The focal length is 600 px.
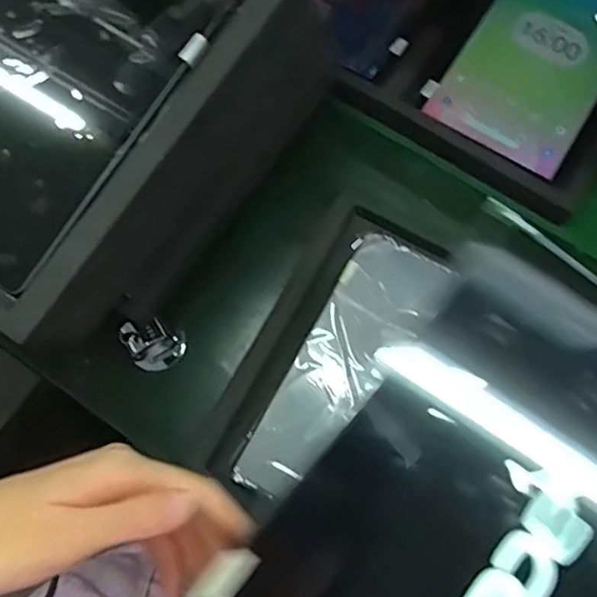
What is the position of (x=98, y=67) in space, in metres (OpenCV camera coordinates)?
(-0.135, -0.155, 0.407)

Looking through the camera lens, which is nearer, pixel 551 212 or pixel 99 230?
pixel 99 230

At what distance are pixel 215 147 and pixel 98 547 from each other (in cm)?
27.6

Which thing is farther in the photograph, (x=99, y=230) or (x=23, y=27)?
(x=23, y=27)

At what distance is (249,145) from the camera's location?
488 millimetres

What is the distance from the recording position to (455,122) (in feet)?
2.014

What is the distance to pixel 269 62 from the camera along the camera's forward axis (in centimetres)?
41.3

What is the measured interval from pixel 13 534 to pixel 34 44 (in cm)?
32.0

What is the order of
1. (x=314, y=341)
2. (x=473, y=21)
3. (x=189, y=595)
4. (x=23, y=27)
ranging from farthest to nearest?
(x=473, y=21) → (x=314, y=341) → (x=23, y=27) → (x=189, y=595)

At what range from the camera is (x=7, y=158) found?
0.403m

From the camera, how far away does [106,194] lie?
1.235ft

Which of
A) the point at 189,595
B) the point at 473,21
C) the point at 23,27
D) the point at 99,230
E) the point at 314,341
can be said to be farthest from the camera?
the point at 473,21

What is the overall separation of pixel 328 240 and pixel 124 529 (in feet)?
1.211

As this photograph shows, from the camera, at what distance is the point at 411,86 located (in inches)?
24.34

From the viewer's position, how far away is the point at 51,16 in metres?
0.414

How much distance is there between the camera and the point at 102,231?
1.208ft

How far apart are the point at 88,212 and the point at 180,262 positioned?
12.8cm

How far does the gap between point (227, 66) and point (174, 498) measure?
260mm

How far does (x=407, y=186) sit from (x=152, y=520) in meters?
0.430

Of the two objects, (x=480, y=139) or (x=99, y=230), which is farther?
(x=480, y=139)

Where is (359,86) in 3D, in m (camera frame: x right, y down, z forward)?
(0.060, -0.208, 0.584)

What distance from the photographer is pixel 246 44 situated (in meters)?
0.380

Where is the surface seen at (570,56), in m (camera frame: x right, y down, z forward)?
(0.301, -0.267, 0.648)
